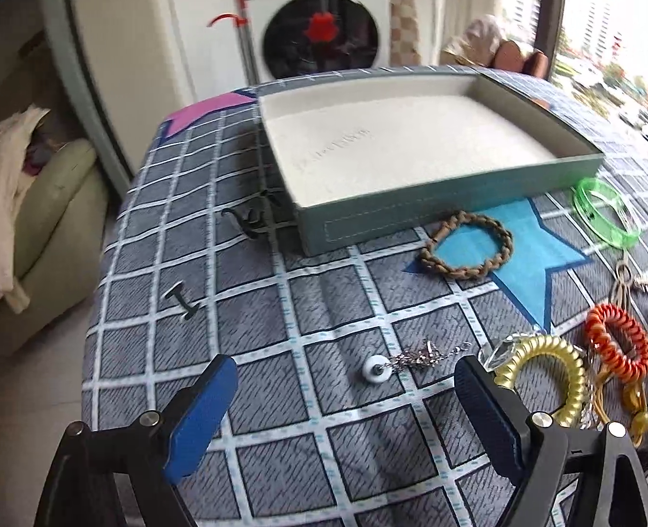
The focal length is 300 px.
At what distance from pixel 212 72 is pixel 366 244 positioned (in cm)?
120.8

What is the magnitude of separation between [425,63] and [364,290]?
154.3cm

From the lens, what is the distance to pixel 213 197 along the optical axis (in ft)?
0.71

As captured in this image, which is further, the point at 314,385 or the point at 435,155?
the point at 435,155

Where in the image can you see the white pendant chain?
[399, 363]

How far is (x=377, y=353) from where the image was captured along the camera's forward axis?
12.6cm

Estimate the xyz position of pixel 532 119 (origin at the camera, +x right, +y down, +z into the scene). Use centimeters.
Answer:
(22.6, -16.4, 23.8)

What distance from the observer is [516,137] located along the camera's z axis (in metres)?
0.24

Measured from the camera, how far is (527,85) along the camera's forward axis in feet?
1.26

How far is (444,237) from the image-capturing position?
16.4 centimetres

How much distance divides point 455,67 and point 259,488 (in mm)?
601

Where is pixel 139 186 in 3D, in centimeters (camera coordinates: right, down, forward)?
(-18.6, -7.9, 24.8)

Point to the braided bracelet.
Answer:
(465,246)

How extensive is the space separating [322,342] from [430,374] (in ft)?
0.17

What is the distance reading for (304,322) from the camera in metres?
0.14

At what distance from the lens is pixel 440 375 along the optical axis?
116mm

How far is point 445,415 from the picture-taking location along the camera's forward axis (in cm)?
10.4

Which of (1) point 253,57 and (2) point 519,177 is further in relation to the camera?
(1) point 253,57

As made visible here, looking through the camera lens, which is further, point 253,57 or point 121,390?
point 253,57
